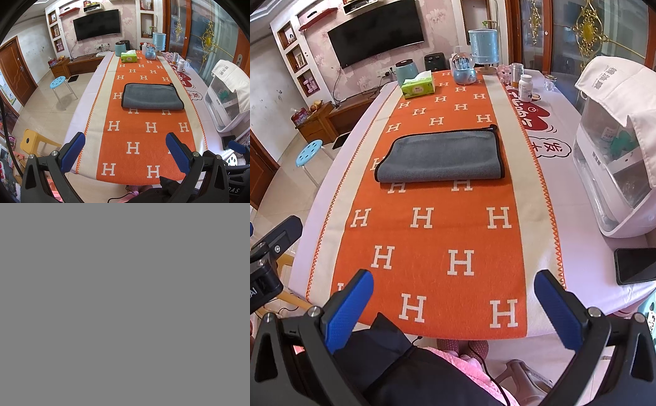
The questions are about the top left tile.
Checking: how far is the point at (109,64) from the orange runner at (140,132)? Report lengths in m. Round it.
Best guess: 0.63 m.
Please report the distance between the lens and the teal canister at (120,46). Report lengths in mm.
It's about 794 mm away.
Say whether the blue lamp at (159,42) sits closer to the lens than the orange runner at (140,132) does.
No.
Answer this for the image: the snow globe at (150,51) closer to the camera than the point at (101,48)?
Yes.
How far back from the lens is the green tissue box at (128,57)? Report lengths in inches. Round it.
Close to 29 in.
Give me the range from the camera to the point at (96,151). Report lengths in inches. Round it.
12 in.
